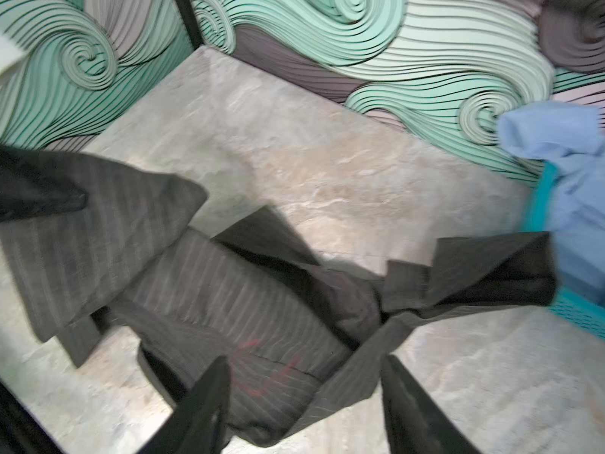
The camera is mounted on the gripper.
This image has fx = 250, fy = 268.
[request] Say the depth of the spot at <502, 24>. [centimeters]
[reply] 35.5 cm.
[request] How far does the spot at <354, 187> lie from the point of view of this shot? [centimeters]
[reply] The depth is 48.9 cm.
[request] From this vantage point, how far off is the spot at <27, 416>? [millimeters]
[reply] Maybe 356 mm.
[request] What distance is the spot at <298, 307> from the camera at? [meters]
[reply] Maybe 0.342 m.
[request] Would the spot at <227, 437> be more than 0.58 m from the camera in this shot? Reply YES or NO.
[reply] NO.
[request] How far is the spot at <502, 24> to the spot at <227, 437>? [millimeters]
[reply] Estimated: 642 mm.
